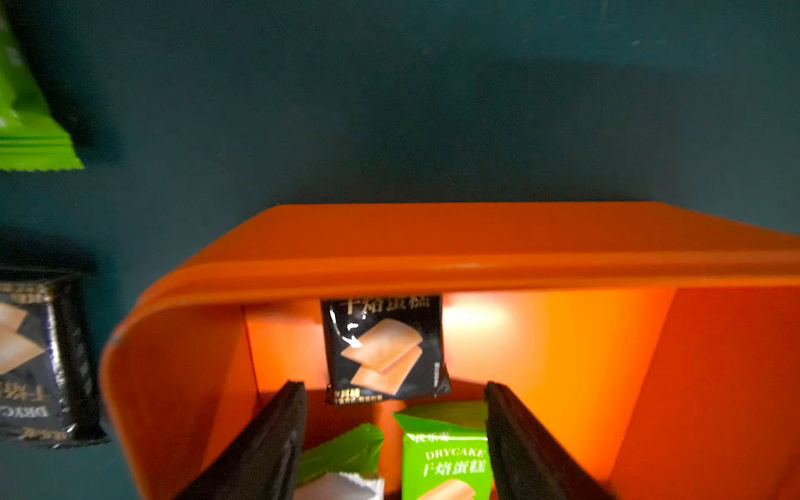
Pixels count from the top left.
| Euclidean distance to the black cookie packet seen at 385,350 from fingertips (mm) | 16 |
